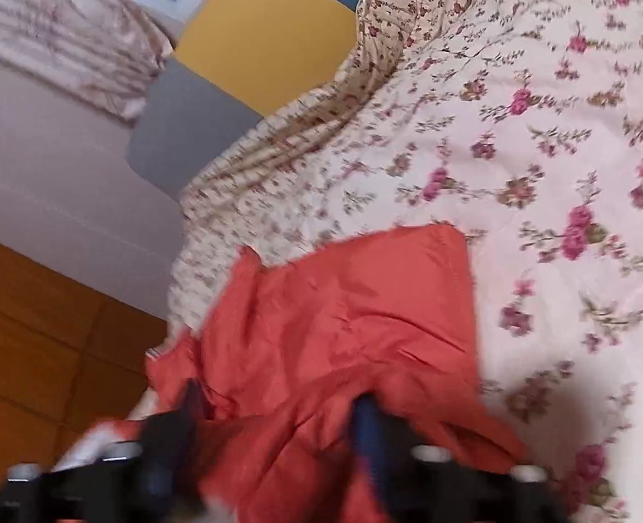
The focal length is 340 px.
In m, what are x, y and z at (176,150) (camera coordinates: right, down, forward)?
(-0.415, -0.340, 0.913)

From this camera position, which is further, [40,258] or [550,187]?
[40,258]

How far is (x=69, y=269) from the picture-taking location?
4.845ft

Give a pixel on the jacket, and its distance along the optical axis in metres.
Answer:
(357, 309), 0.179 metres

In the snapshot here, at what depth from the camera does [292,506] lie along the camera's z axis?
8.6 centimetres

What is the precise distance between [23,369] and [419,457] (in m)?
1.677

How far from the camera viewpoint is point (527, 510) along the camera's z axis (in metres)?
0.051

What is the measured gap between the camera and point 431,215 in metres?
0.240

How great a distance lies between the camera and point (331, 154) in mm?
549

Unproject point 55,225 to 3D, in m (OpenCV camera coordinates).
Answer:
(-1.275, -0.222, 1.303)

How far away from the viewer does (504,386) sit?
144 millimetres

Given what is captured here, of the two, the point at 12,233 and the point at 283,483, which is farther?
the point at 12,233

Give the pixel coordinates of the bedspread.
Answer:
(580, 154)

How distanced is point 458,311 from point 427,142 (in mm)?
168

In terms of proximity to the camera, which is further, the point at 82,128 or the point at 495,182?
the point at 82,128

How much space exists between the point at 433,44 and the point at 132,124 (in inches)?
43.47

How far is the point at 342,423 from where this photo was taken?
0.349 ft

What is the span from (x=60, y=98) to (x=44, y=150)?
26.3cm

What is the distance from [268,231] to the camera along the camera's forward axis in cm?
61.4
